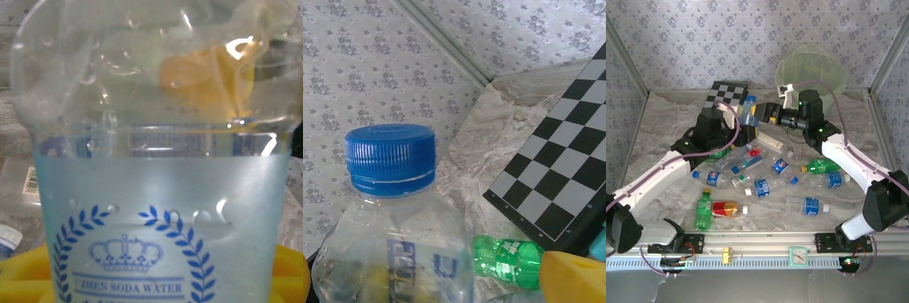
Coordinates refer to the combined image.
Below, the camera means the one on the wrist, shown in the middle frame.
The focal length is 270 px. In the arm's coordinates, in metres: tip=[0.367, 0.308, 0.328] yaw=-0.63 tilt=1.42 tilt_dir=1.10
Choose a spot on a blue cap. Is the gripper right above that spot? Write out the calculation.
Blue cap: pixel (389, 159)
Where the gripper would land: (424, 266)
Offset right in the picture: about 0.016 m (measured in the arm's xy plane; from this camera angle, the point appears left of the landing spot)
Offset up in the picture: about 0.019 m
Picture right, in the arm's axes = (cos(yaw), sin(yaw)) = (cos(-0.63), sin(-0.63)) = (0.808, -0.589)
Picture up, in the arm's axes = (-sin(yaw), cos(yaw)) = (0.589, 0.808)
Move = offset right * picture right + offset up * picture up = 0.016 * (0.808, -0.589) + 0.019 * (0.589, 0.808) = (0.024, 0.006) m
Target = tip + move = (0.367, 0.308) + (0.024, 0.006) = (0.391, 0.314) m
Distance to move = sqrt(0.024^2 + 0.006^2) = 0.025 m
Lined up (within 0.02 m)? 0.025 >= 0.02, so no
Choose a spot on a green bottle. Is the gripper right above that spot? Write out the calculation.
Green bottle: pixel (506, 260)
Where the gripper would land: (424, 266)
Offset right in the picture: about -0.093 m (measured in the arm's xy plane; from this camera angle, the point appears right of the landing spot)
Offset up in the picture: about 0.148 m
Picture right, in the arm's axes = (cos(yaw), sin(yaw)) = (cos(-0.63), sin(-0.63)) = (0.808, -0.589)
Picture up, in the arm's axes = (-sin(yaw), cos(yaw)) = (0.589, 0.808)
Move = offset right * picture right + offset up * picture up = -0.093 * (0.808, -0.589) + 0.148 * (0.589, 0.808) = (0.012, 0.174) m
Target = tip + move = (0.367, 0.308) + (0.012, 0.174) = (0.379, 0.482) m
Distance to move = sqrt(0.012^2 + 0.174^2) = 0.174 m
Lined up (within 0.02 m)? 0.174 >= 0.02, so no
